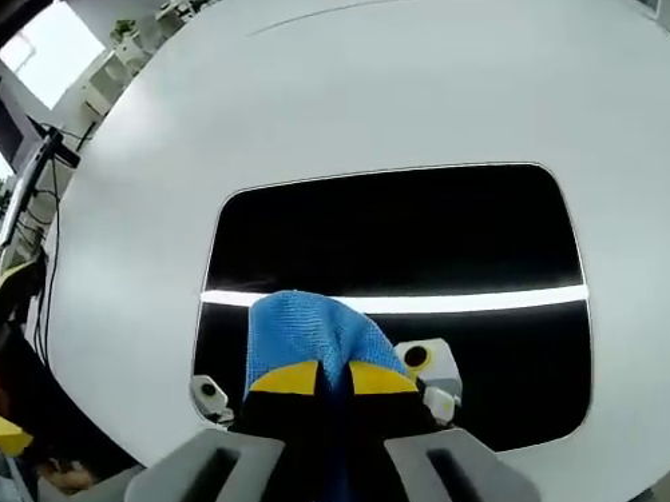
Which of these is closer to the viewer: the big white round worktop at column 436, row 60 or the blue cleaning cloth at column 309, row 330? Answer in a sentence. The nearer one is the blue cleaning cloth.
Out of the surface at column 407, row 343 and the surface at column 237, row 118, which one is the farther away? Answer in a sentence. It's the surface at column 237, row 118.
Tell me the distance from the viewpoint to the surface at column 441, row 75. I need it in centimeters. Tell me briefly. Looks like 19.9 centimeters.
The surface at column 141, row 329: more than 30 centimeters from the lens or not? No.
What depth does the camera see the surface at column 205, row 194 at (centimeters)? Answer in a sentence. It's roughly 21.4 centimeters from the lens.
